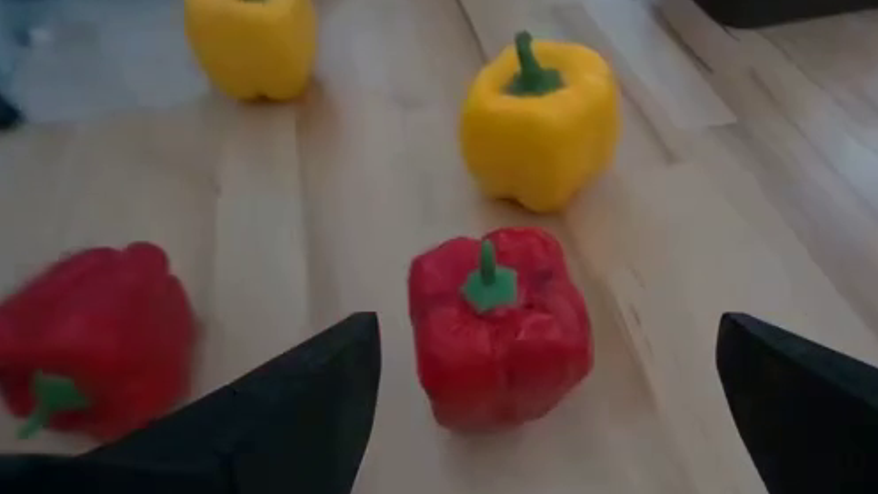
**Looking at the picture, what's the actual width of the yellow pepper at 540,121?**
78 millimetres

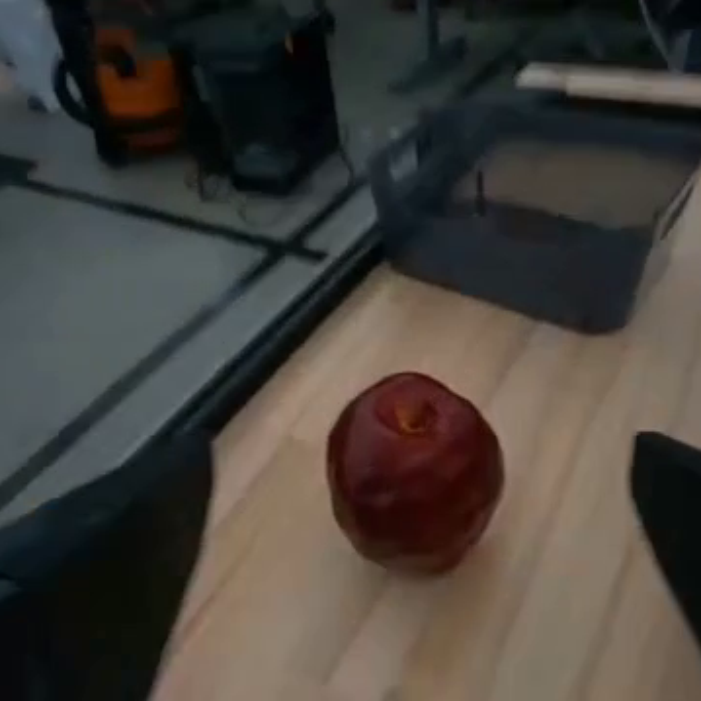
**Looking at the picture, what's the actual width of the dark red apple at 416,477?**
72 millimetres

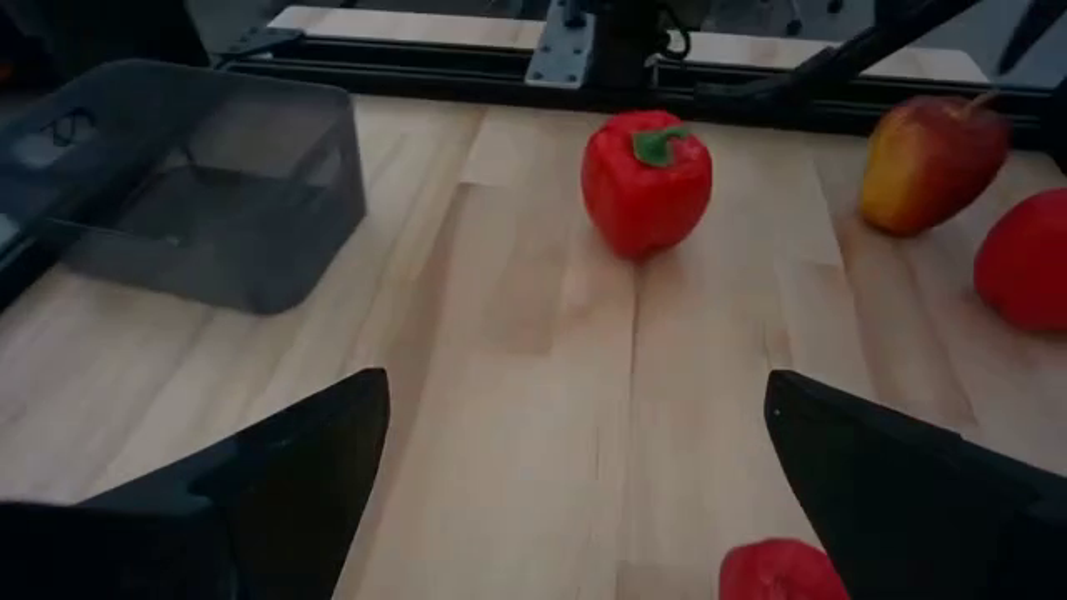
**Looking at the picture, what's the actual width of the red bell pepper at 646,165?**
84 millimetres

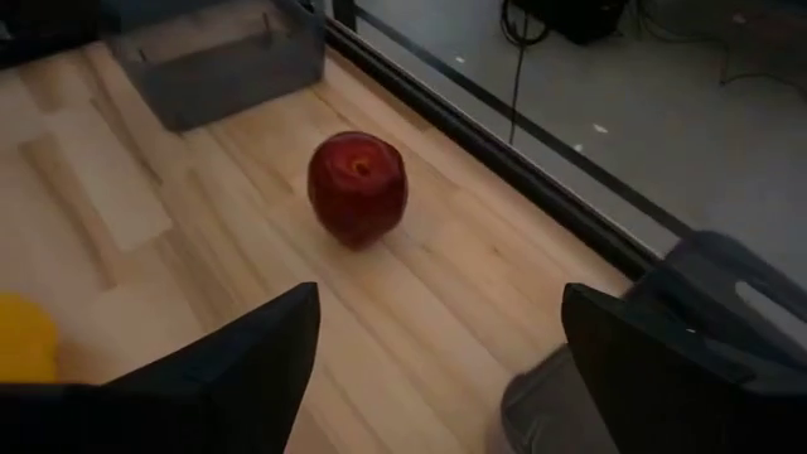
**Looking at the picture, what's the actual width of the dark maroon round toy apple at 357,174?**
69 millimetres

